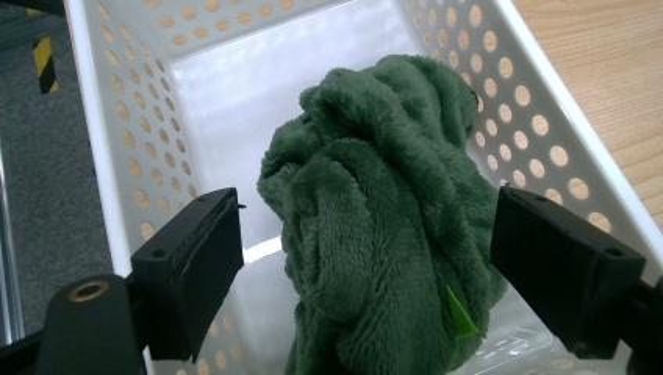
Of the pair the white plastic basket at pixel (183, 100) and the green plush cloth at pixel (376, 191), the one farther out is the white plastic basket.
